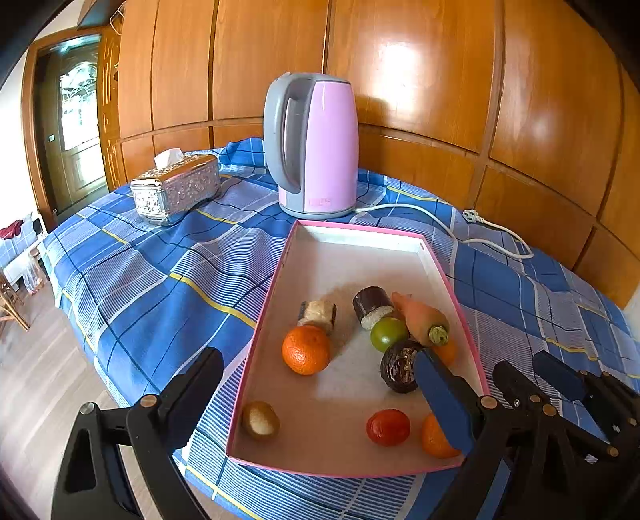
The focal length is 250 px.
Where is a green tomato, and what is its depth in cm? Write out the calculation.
Position in the image: (387, 334)
Edge pixels: (371, 342), (404, 322)
Size in pixels = sqrt((404 - 371)^2 + (342 - 322)^2) = 39 px
True size ≈ 3.3 cm
Depth = focal length * true size / size in pixels = 250 * 3.3 / 39 = 21.2 cm
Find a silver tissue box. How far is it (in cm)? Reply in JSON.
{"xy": [176, 188], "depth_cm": 37.7}
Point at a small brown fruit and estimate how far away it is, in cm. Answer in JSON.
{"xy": [261, 419], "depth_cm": 13.6}
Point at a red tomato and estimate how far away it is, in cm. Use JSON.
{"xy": [387, 427], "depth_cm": 13.8}
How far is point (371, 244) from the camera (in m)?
0.35
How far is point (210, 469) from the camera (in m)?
0.13
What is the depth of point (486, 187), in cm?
43.6
